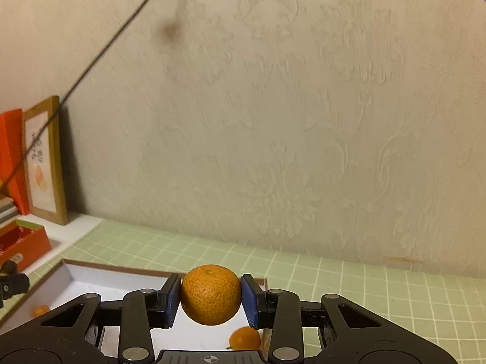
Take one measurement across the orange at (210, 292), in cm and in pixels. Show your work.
Real span ≈ 3.3 cm
Endpoints: (210, 264), (210, 325)
Span in pixels = 325 - 264 = 61 px
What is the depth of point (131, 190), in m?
0.559
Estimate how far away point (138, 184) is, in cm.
54.0
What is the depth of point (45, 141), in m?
0.565
